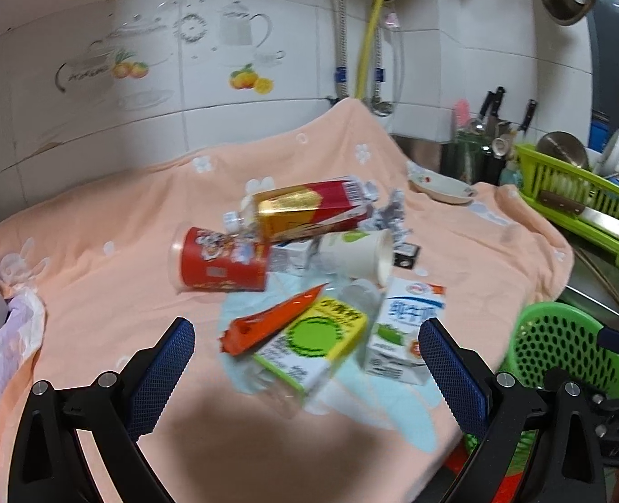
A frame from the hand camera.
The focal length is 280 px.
The distance from the camera to point (291, 151) comes out to 57 cm.
The camera is separated from point (444, 51) by 59 cm.
In this photo, of point (115, 105) and point (347, 298), the one closer to the camera is point (347, 298).
Relative to point (389, 468), point (303, 279) is further back by 21 cm.
The distance from point (444, 51) to point (303, 279) is 77 cm.
The depth of point (466, 150) is 70 cm.
